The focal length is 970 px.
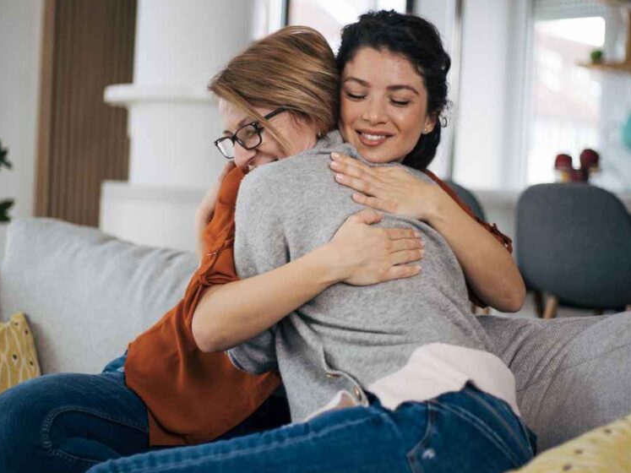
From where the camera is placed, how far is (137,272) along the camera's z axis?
2.19 metres

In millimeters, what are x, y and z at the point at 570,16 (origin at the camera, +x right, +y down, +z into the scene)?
(1653, -1426, 6228)

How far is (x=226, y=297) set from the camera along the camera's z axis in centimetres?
130

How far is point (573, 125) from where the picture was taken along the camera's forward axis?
20.6 ft

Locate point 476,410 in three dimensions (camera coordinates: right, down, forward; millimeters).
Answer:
(190, 204, 1138)

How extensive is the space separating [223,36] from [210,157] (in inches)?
17.2

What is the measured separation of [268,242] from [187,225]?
2.13 meters

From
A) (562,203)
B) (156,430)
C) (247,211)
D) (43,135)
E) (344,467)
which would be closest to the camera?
(344,467)

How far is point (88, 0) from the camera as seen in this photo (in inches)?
241

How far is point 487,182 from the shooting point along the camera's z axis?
6714mm

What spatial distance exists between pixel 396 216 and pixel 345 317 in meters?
0.17

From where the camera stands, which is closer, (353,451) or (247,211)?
(353,451)

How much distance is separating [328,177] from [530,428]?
481mm

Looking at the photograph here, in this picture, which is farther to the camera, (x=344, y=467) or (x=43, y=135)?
(x=43, y=135)

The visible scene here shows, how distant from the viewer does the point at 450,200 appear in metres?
1.41

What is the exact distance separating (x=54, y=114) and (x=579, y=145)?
3336mm

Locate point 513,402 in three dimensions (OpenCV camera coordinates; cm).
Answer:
(25, 21, 122)

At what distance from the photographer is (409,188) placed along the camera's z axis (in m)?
1.38

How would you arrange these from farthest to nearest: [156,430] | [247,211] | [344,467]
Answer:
[156,430], [247,211], [344,467]

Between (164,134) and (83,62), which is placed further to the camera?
(83,62)

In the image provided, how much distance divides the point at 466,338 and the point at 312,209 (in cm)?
27

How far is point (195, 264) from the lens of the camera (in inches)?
84.9

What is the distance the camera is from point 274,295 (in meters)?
1.26
